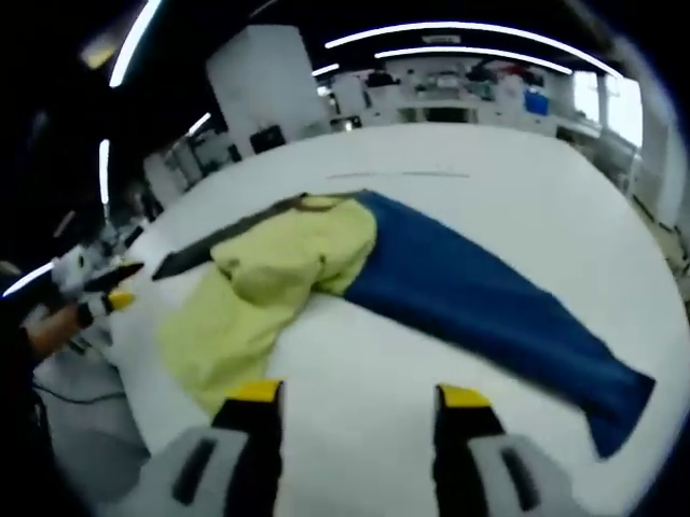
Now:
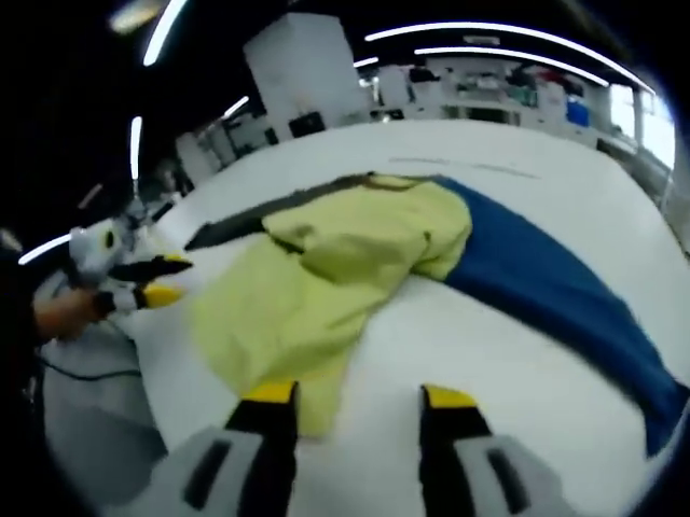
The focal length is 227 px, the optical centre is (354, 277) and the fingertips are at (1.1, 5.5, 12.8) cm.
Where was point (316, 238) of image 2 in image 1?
[240, 269]
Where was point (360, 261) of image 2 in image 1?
[270, 286]
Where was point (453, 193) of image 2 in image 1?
[368, 208]
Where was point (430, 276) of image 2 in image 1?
[332, 292]
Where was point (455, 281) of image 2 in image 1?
[352, 295]
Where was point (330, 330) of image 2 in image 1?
[250, 346]
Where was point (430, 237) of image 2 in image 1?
[325, 259]
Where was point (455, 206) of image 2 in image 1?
[365, 222]
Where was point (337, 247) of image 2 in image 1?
[253, 276]
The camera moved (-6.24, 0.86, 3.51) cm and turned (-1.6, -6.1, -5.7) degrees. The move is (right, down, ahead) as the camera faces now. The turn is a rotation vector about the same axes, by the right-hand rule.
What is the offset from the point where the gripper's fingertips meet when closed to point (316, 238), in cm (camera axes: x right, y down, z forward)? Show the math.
Same point in image 1: (240, 269)
Lens distortion: too large to triangulate
Estimated depth ≈ 19.3 cm
Right of the camera = (x − centre x) × depth / focal length = (316 − 354) × 19.3 / 227 = -3.2 cm
Down from the camera = (y − centre y) × depth / focal length = (238 − 277) × 19.3 / 227 = -3.3 cm
Offset = (right, down, depth) − fingertips = (-3.2, -3.3, 19.3) − (1.1, 5.5, 12.8) = (-4.3, -8.8, 6.5) cm
If I closed now, would that point be between the fingertips? no
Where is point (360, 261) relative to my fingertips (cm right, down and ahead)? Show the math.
Same point in image 1: (270, 286)
Lens distortion: small
With the camera's turn undone = (270, 286) rotated by (1.6, 6.1, 5.7) degrees = (296, 273)
Shift in x = 296 − 360 = -64 px
Pixels from centre = 296 − 354 = -58 px
Depth = (focal length × move right − pixels from centre × move ahead) / shift = (227 × (-6.24) − (-58) × 3.51) / (-64) = (-1416.48 − (-203.58)) / (-64) = -1212.9 / (-64) = 19.0 cm
Right of the camera = (x − centre x) × depth / focal length = (360 − 354) × 19.0 / 227 = 0.5 cm
Down from the camera = (y − centre y) × depth / focal length = (261 − 277) × 19.0 / 227 = -1.3 cm
Offset = (right, down, depth) − fingertips = (0.5, -1.3, 19.0) − (1.1, 5.5, 12.8) = (-0.6, -6.8, 6.2) cm
If I closed now, would that point be between the fingertips? no
